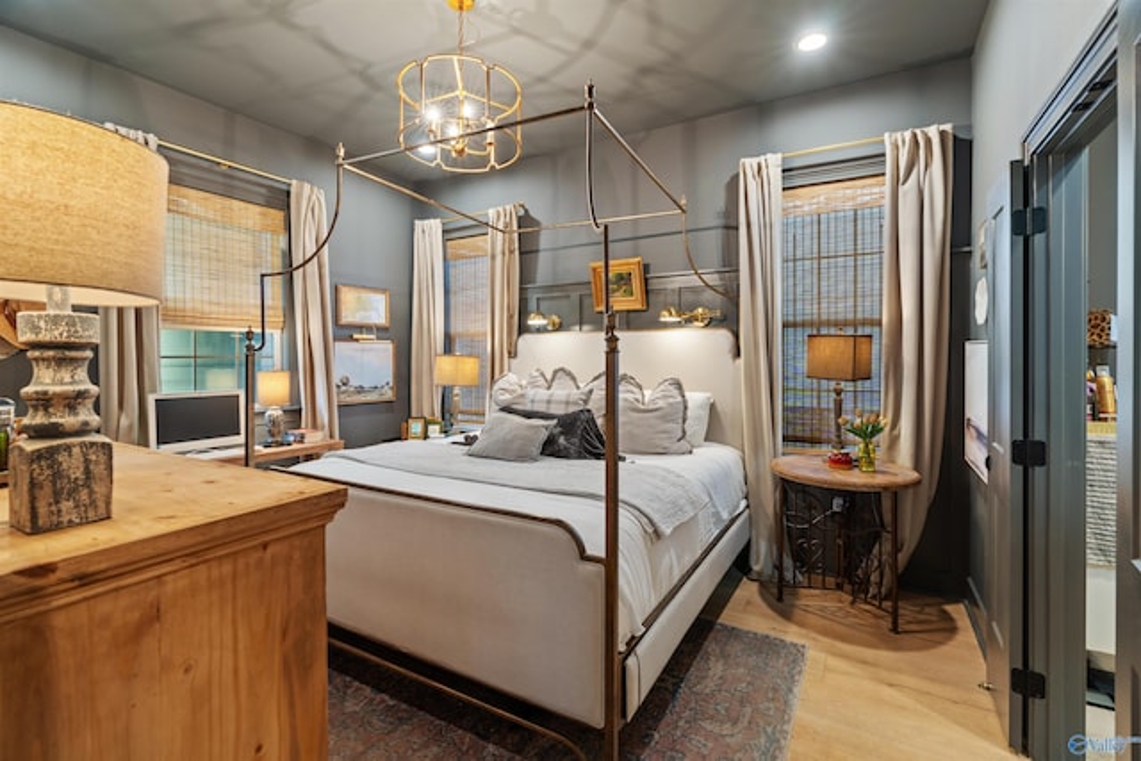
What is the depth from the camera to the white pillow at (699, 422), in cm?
354.5
